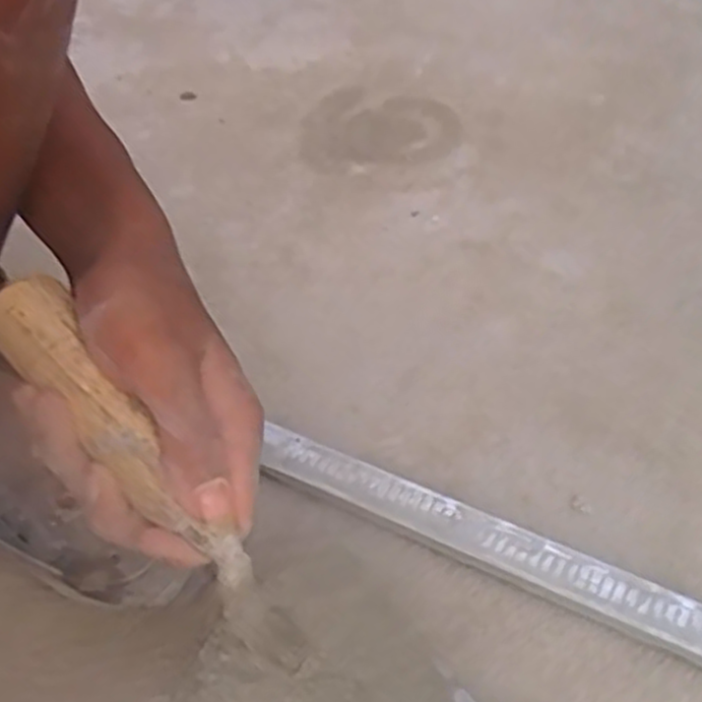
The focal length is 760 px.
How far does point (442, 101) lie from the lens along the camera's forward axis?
67.9cm

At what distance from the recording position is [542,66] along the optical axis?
0.71 metres

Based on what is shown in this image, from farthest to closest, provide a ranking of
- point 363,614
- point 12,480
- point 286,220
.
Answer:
point 286,220 > point 12,480 > point 363,614

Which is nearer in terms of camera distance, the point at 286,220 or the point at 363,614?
the point at 363,614

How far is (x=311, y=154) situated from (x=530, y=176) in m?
0.19

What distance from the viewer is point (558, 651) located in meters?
0.37

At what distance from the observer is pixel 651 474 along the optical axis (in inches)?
16.94

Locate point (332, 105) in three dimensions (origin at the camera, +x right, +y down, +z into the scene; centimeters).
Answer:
(-1.3, -21.6, 69.7)

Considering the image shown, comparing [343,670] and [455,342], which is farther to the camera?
[455,342]

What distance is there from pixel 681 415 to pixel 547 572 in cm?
14.9

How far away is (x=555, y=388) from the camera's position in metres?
0.48

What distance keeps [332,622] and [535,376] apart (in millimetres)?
231

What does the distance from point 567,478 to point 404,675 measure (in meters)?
0.17

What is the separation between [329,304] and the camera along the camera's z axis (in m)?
0.54

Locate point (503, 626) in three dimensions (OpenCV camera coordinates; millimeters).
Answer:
(81, 145, 385)

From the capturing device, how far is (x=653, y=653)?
363 millimetres

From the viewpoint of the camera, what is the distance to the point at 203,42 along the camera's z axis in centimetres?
77.8

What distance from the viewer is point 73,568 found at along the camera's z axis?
0.41 m

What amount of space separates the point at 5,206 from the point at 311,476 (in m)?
0.21

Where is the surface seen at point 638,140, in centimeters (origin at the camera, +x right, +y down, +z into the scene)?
(24.3, -17.7, 62.5)

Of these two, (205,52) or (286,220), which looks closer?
(286,220)

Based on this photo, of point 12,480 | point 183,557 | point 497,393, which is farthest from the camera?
point 497,393

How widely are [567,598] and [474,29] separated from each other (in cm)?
59.0
